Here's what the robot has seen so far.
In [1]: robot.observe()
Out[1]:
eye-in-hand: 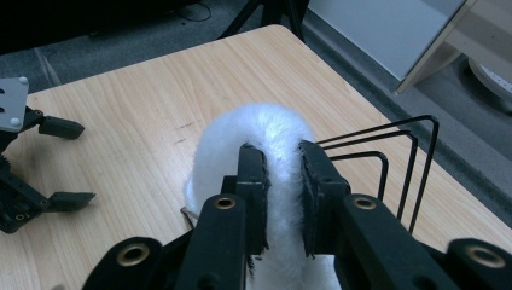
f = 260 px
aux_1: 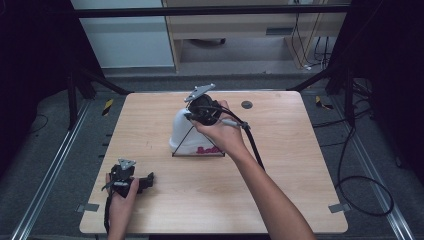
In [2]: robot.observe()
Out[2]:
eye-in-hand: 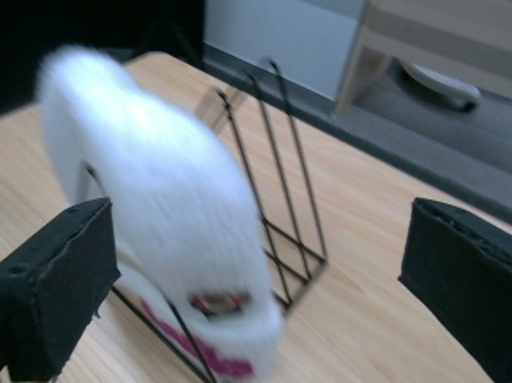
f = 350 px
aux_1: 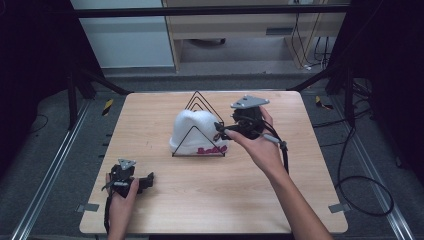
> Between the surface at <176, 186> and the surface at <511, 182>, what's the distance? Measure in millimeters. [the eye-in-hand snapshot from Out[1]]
1439 mm.
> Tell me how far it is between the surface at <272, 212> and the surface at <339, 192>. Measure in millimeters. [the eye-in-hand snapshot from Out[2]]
91 mm.
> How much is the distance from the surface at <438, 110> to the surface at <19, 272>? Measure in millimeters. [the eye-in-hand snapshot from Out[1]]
1592 mm.
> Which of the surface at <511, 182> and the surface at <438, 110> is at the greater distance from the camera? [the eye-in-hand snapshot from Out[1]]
The surface at <438, 110>.
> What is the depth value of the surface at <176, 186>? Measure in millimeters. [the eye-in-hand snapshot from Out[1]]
313 mm.
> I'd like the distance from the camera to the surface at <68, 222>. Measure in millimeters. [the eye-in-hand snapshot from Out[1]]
274 mm.
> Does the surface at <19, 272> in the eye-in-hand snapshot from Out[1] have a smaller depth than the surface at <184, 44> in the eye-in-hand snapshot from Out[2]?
Yes.
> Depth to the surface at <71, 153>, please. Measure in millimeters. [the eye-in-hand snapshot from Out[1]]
320 mm.
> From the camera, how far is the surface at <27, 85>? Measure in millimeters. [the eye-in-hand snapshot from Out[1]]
228 mm.
